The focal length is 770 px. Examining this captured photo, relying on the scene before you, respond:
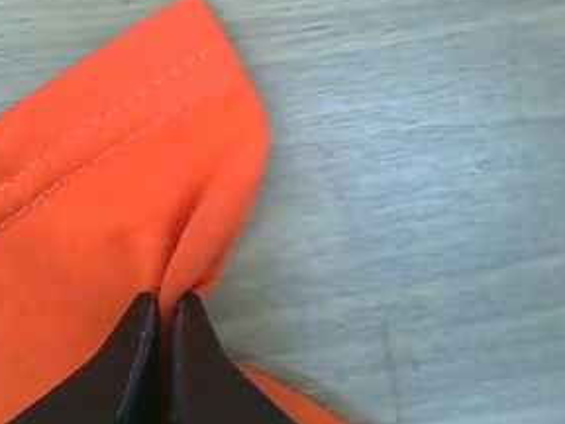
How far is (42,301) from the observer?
5.77 inches

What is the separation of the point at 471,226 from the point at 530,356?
0.03m

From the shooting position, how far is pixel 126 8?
0.15 m

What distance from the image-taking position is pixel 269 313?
0.15 m

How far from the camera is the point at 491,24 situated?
0.15 metres

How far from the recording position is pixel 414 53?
0.15 meters

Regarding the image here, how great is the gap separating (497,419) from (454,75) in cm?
6.9

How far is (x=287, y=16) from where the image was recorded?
0.15m

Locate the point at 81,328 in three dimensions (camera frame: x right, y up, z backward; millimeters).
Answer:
(-39, -23, -147)

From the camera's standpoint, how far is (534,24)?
156 millimetres

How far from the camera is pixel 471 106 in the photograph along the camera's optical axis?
15.6 cm

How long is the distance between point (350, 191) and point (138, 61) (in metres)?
0.05

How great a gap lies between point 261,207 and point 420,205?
3.1 centimetres

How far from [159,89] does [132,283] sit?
38mm

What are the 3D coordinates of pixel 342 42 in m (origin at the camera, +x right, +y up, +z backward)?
(0.011, 0.033, -0.153)

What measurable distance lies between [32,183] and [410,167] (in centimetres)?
7.4

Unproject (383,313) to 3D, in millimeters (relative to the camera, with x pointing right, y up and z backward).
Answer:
(20, -20, -157)

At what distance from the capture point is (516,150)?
0.16m
